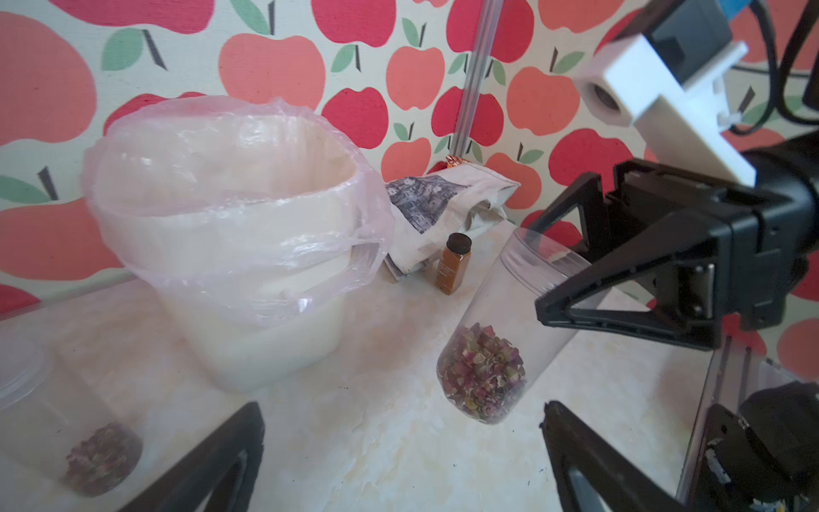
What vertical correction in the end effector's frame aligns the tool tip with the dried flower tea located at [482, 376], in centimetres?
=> For the arm to point straight at the dried flower tea located at [482, 376], its up/down shift in the gripper's frame is 7.2 cm down.
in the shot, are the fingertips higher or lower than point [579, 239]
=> In the shot, the fingertips appear lower than point [579, 239].
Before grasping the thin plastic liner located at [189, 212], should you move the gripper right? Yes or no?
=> No.
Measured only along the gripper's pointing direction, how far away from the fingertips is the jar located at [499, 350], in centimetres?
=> Around 7.7 cm to go.
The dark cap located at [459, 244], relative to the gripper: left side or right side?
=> Easy: right.
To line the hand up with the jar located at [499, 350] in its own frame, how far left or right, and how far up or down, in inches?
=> To line the gripper up with the jar located at [499, 350] in its own frame, it should move 2.5 in right and 2.0 in down.
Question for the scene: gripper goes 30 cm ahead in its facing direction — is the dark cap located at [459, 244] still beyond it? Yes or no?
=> Yes.
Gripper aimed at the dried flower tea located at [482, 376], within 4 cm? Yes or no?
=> No.
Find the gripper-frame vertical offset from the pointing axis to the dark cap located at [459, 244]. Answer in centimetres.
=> The up/down move of the end effector in its own frame that lines it up with the dark cap located at [459, 244] is 12.7 cm down.
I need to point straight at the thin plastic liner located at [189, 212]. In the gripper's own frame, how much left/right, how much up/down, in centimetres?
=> The gripper should go 14.8 cm left and 2.1 cm up.
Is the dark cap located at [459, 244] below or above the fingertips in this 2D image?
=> In the 2D image, the dark cap located at [459, 244] is above the fingertips.
